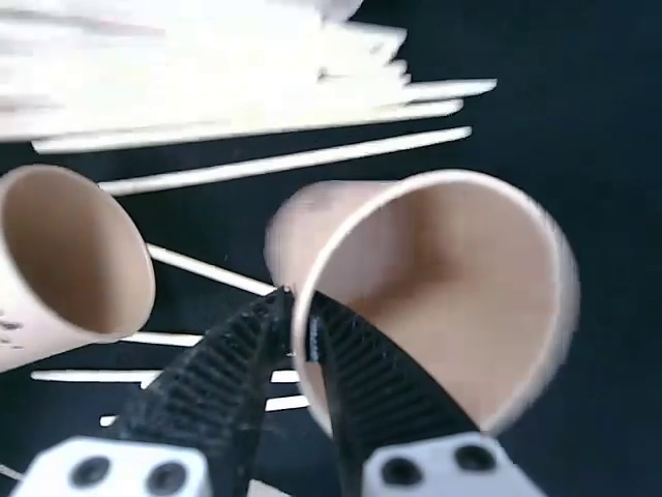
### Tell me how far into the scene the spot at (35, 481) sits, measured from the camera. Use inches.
2.8in

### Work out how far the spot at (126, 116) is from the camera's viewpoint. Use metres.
0.213m

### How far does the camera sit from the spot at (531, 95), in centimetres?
21.9cm

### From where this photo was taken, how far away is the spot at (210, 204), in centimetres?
22.5cm

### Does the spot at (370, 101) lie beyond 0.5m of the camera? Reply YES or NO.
NO

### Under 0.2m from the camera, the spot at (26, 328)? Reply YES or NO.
YES

